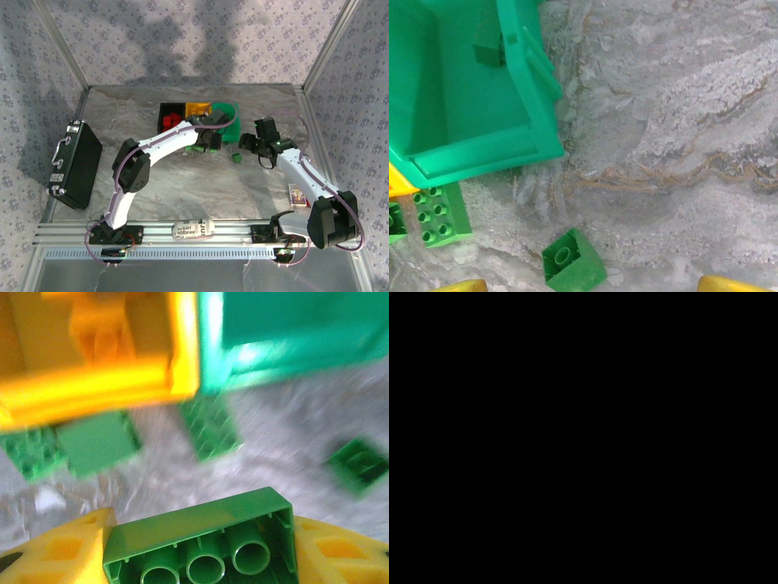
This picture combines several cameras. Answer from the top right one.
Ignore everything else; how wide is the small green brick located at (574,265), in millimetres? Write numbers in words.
forty millimetres
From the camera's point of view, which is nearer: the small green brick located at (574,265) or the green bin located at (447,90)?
the small green brick
